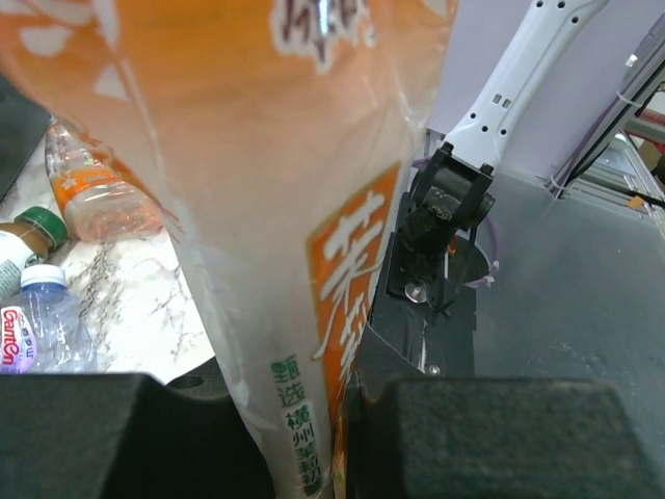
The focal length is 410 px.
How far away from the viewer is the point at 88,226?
1.328 ft

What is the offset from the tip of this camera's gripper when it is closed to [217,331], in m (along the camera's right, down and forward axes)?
(-0.009, -0.009, -0.094)

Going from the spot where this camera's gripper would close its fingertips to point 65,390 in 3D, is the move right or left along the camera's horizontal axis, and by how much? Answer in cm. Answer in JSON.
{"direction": "left", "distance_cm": 1.6}

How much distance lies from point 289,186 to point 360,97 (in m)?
0.013

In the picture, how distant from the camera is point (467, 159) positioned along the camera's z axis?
1.391 ft

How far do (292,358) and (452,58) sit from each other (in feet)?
2.355

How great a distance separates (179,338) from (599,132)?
710 millimetres

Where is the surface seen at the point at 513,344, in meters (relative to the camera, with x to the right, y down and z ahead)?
(0.210, 0.106, 0.479)

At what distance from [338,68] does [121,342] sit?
15.25 inches

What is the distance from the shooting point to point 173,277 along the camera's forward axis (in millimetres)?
422

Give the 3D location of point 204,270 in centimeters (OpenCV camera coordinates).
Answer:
(-1.6, 0.2, 4.8)

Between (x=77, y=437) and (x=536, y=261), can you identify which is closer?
(x=77, y=437)

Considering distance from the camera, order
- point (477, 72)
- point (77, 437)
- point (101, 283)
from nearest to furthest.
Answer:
point (77, 437), point (101, 283), point (477, 72)

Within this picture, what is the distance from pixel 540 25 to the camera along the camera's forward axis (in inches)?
14.50

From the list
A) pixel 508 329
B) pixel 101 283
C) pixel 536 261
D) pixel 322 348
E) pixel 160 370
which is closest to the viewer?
pixel 322 348

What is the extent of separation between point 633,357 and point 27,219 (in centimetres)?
69.9

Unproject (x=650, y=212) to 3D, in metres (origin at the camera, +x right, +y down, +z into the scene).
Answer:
(0.627, -0.084, 0.801)

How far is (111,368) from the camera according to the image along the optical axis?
0.346 meters

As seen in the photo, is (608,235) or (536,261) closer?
(536,261)

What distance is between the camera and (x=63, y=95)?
1.52 inches

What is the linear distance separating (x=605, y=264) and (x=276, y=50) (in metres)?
0.740

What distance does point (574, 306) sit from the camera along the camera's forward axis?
0.553 m

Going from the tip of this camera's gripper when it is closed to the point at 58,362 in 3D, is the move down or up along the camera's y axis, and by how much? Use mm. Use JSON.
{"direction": "down", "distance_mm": 71}

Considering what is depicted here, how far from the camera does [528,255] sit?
0.600 metres

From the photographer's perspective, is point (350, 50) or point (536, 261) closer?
point (350, 50)

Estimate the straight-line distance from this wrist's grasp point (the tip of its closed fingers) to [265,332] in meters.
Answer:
0.096

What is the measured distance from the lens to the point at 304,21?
3.8cm
